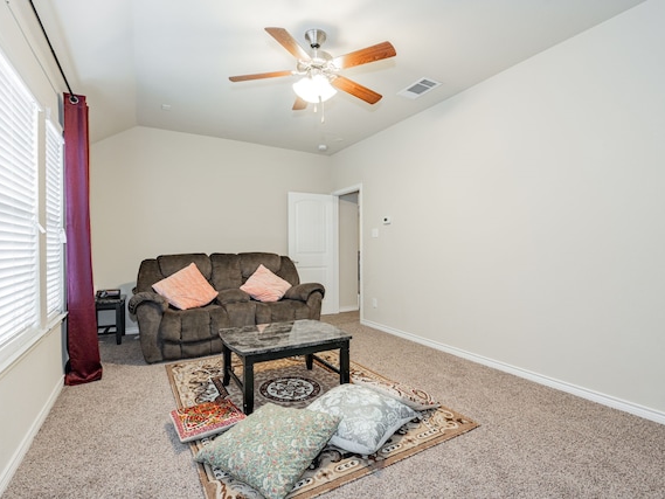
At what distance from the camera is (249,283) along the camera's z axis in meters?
4.36

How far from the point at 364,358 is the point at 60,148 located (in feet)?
10.6

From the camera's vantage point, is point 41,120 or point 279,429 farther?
point 41,120

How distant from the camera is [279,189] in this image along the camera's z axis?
17.9 ft

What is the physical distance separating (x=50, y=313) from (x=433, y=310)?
3461 mm

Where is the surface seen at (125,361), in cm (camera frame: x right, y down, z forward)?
(-199, 108, 340)

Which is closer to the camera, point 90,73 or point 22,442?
point 22,442

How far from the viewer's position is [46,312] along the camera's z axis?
237cm

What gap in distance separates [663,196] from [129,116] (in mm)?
4876

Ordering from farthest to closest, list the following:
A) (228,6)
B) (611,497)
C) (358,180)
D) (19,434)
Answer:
(358,180) > (228,6) > (19,434) > (611,497)

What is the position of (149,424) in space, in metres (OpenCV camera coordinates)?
(-1.14, 1.09, 2.20)

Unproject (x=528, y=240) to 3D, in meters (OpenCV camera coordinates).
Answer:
(1.64, -0.08, 2.98)

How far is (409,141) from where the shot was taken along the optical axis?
4259 millimetres

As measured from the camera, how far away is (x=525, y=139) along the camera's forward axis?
9.84 ft

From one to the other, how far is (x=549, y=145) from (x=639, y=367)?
5.56ft

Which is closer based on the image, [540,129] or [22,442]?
[22,442]

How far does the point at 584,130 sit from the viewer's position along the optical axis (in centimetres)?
261

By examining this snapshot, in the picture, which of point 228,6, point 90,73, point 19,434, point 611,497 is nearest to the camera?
point 611,497

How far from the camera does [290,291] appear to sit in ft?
14.1

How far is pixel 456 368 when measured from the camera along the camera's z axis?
323cm

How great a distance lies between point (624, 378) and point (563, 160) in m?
1.59

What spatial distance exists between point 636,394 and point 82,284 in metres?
4.13

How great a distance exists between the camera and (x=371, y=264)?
16.3 ft
